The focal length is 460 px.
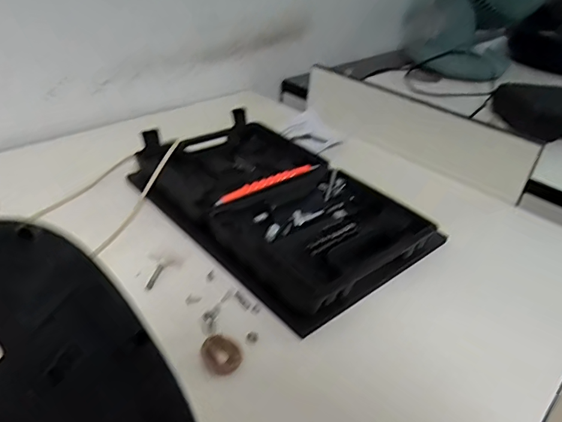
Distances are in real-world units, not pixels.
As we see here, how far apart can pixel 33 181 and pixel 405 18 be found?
1.054m

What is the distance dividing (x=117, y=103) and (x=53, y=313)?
2.001ft

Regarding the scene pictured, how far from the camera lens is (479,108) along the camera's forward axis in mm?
907

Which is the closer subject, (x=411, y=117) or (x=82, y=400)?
(x=82, y=400)

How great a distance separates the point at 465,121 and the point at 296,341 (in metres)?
0.430

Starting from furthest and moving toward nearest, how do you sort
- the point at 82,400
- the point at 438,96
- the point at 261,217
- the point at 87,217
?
the point at 438,96 → the point at 87,217 → the point at 261,217 → the point at 82,400

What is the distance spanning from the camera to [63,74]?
678 millimetres

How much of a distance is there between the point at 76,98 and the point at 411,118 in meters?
0.517

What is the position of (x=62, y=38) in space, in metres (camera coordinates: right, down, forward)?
(-0.320, -0.252, 0.674)

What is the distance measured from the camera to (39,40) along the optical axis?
2.114 ft

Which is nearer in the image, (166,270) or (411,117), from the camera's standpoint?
(166,270)

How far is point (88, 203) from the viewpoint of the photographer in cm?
66.7

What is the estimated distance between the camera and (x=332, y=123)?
0.812m

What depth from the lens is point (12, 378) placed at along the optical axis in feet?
0.689

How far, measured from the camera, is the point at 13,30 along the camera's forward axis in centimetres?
62.2

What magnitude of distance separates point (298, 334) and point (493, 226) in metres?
0.417

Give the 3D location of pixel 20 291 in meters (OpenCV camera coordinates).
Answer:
(-0.126, 0.039, 0.222)

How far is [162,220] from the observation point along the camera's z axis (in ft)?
1.783

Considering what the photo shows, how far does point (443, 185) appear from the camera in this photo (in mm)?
715

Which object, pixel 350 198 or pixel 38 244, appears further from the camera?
pixel 350 198

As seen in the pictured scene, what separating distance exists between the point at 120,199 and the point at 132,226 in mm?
164

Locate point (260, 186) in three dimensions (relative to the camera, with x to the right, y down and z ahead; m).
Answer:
(-0.025, -0.030, 0.570)

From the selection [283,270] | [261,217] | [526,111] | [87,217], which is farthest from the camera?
[526,111]
